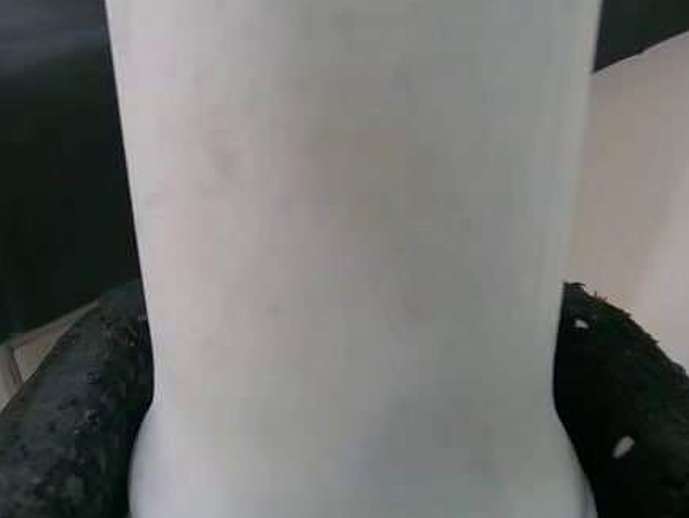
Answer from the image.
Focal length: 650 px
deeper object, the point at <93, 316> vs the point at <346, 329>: The point at <93, 316>
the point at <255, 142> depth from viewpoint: 5.3 cm
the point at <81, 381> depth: 6.6 cm
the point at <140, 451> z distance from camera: 6.7 cm
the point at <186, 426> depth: 6.0 cm
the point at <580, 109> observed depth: 6.1 cm
